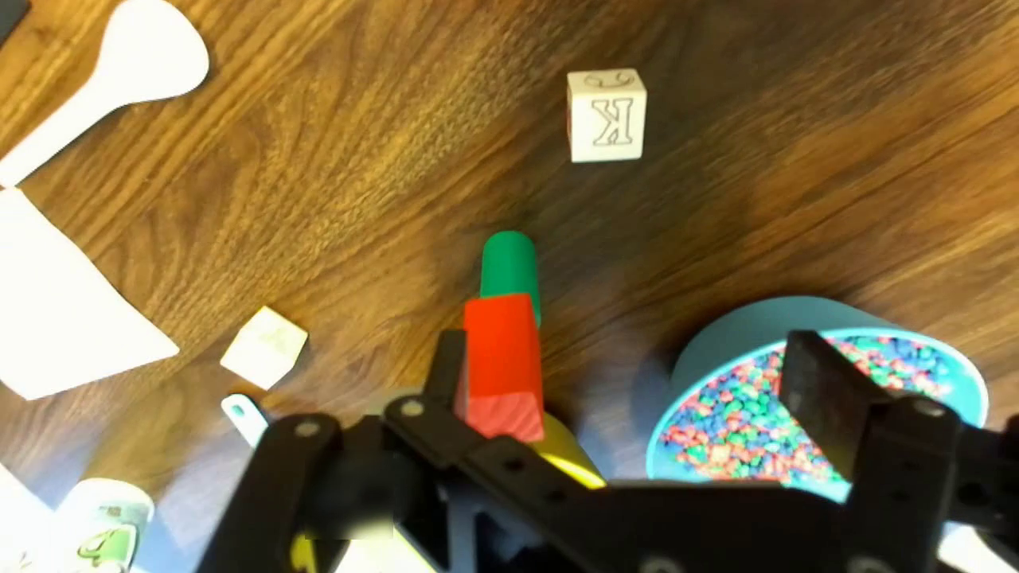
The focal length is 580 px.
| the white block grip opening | 3 cm. |
